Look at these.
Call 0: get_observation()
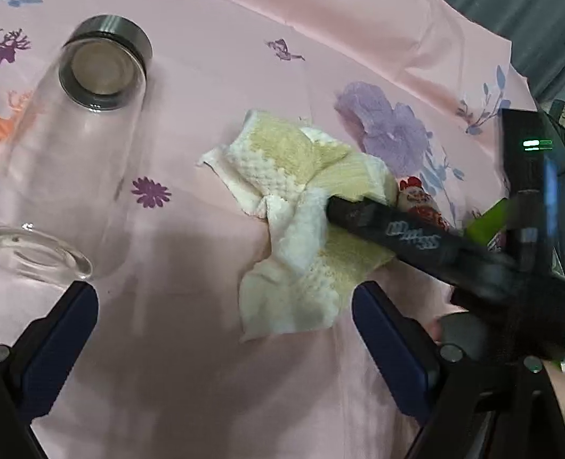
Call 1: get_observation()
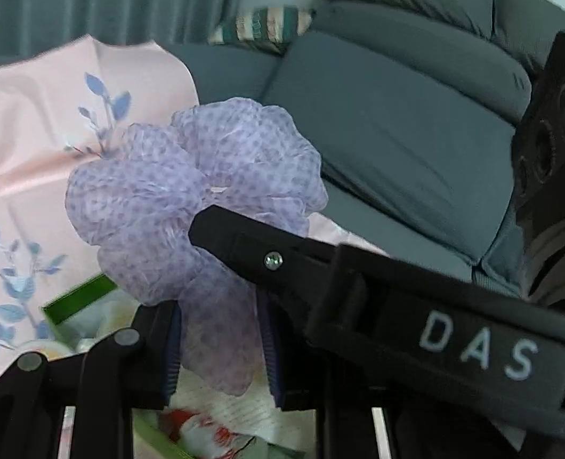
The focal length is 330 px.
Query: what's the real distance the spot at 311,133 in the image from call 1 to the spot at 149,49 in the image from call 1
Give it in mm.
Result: 429 mm
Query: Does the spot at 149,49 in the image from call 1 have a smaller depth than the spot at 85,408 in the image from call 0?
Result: No
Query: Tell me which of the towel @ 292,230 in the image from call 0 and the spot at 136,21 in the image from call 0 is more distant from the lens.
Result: The spot at 136,21 in the image from call 0
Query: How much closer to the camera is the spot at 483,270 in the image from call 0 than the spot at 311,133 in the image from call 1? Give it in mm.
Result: 633 mm
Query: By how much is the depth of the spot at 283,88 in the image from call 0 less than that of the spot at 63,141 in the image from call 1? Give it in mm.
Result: 140 mm
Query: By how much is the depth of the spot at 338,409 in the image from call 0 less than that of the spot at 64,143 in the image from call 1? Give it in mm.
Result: 285 mm
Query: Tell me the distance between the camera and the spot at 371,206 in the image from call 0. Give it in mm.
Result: 153 mm
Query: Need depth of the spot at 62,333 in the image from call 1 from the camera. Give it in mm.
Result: 233 mm
